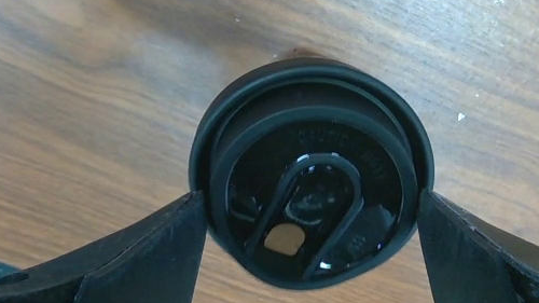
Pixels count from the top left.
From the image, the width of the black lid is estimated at 8.2 cm.
